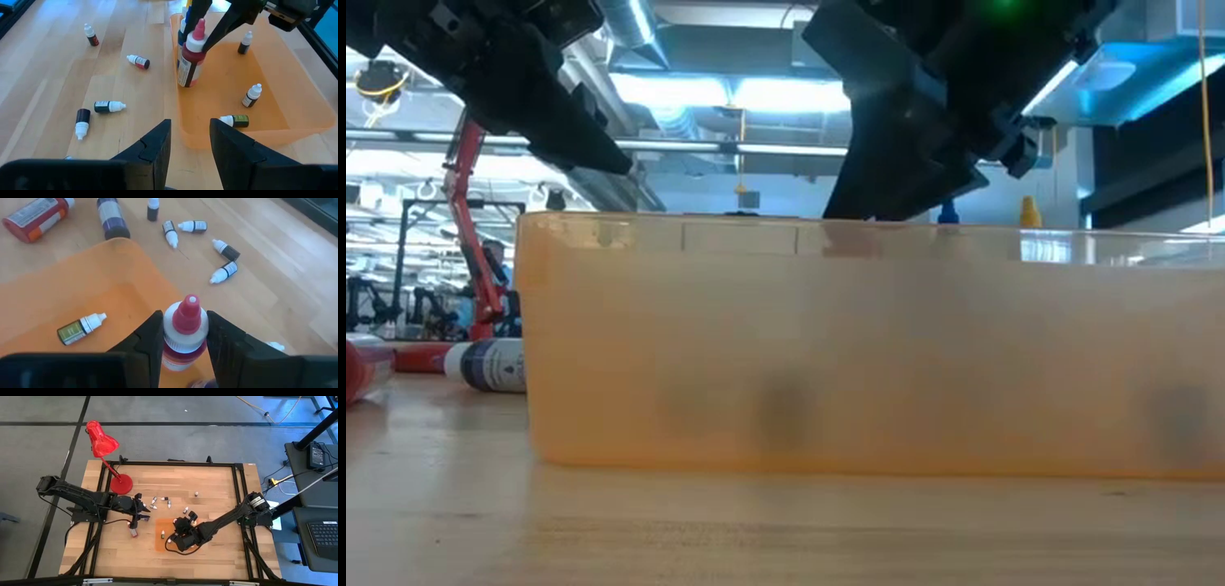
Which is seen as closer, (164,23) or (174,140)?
(174,140)

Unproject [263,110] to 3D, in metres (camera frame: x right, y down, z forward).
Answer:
(0.153, 0.023, 0.282)

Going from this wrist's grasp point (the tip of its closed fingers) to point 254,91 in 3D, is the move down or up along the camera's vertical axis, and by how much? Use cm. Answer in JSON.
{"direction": "up", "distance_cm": 2.8}

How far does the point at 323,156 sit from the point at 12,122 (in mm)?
469

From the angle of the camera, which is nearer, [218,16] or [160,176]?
[160,176]

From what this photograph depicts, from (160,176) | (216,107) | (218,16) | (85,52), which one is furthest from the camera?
(85,52)

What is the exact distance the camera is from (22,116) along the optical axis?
27.5 centimetres

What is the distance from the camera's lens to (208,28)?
0.354 metres

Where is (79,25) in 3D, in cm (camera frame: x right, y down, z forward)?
(-22.8, -17.9, 42.7)

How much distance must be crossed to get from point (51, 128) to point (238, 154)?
29.1cm

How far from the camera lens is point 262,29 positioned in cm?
35.2

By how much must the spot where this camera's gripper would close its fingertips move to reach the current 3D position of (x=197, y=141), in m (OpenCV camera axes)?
(0.025, 0.039, 0.113)

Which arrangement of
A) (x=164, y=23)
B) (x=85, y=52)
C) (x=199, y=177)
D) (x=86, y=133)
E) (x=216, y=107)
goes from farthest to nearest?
1. (x=164, y=23)
2. (x=85, y=52)
3. (x=216, y=107)
4. (x=86, y=133)
5. (x=199, y=177)

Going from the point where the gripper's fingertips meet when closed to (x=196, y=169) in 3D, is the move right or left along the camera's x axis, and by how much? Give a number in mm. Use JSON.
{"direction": "right", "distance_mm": 25}

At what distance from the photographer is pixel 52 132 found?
259 mm

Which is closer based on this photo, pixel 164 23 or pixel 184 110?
pixel 184 110

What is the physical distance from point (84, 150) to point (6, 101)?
0.180 m

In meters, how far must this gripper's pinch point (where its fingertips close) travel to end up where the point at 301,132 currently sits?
0.161

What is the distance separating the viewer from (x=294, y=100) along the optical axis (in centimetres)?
27.2

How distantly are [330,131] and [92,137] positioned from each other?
1.191ft

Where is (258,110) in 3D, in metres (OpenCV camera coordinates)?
(0.146, 0.022, 0.282)

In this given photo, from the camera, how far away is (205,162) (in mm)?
234

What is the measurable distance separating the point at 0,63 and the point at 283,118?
1.795 feet

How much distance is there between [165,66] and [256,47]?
0.201 metres

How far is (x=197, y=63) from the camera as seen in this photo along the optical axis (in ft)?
0.824

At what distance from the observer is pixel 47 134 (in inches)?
10.13

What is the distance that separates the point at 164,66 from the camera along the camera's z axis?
13.47 inches
